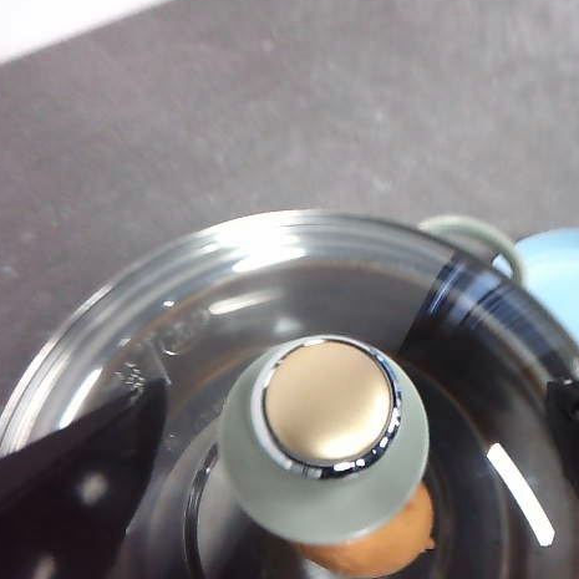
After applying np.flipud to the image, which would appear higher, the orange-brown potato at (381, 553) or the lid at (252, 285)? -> the orange-brown potato
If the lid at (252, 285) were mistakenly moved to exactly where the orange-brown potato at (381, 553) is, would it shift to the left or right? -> right
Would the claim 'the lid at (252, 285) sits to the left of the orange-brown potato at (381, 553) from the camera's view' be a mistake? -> no
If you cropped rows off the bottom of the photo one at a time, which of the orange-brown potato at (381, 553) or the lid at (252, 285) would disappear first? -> the orange-brown potato
